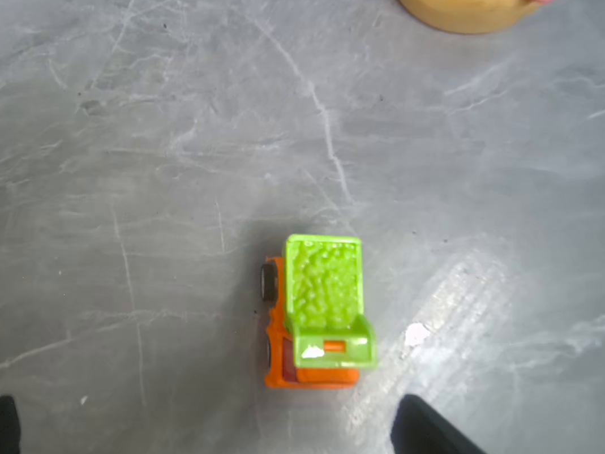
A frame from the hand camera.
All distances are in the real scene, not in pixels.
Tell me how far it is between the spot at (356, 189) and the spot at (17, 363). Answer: 6 inches
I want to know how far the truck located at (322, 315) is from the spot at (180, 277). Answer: 2 inches
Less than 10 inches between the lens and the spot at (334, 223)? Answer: Yes
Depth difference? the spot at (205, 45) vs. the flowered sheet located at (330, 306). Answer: I can't find the flowered sheet in this picture.
